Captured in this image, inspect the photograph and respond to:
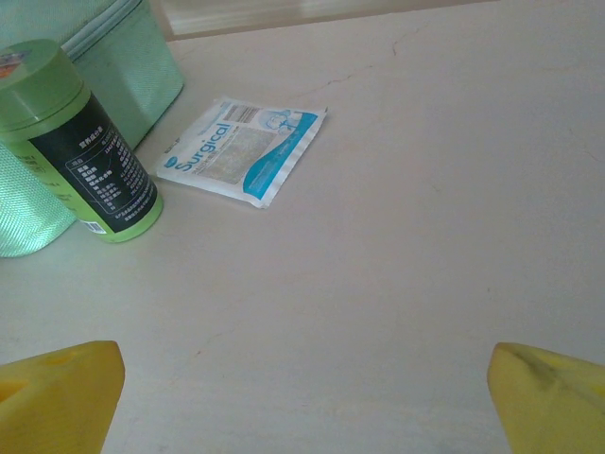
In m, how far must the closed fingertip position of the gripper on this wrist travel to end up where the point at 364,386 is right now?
0.073

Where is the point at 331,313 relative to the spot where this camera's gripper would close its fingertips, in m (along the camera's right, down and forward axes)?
(0.013, 0.008, 0.084)

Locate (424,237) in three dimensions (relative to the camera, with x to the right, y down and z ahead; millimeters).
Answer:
(65, 6, 195)

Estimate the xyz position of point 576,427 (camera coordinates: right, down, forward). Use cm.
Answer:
(5.0, 3.6, 6.6)

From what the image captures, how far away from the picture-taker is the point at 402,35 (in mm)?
332

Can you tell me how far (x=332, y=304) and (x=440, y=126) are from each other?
146 millimetres

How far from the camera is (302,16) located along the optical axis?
1.288 ft

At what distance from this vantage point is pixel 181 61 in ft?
1.251

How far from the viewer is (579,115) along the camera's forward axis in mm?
230

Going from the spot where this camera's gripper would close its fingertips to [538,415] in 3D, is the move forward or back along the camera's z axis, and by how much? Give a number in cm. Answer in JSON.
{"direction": "back", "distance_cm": 1.8}

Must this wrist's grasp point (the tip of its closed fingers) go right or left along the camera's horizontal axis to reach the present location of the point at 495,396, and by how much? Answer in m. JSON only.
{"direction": "right", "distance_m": 0.048}

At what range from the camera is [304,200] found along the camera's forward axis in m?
0.227

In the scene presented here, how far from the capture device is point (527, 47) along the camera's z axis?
0.939 feet

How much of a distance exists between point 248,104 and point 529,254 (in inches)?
8.83

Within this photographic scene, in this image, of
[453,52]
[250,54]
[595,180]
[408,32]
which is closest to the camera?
[595,180]

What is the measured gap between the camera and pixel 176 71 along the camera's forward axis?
325mm

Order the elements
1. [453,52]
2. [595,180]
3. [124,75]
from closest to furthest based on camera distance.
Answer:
[595,180] < [124,75] < [453,52]

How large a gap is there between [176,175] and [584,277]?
9.39 inches

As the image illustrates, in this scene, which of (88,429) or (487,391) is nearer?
(88,429)

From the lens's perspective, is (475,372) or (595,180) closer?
(475,372)

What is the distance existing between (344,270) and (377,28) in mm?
268

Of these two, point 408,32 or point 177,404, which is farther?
point 408,32

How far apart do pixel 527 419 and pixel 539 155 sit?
18.3cm

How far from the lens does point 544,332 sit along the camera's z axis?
0.508 feet

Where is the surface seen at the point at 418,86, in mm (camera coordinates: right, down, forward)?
(89, -106, 279)

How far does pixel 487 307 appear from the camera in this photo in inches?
6.52
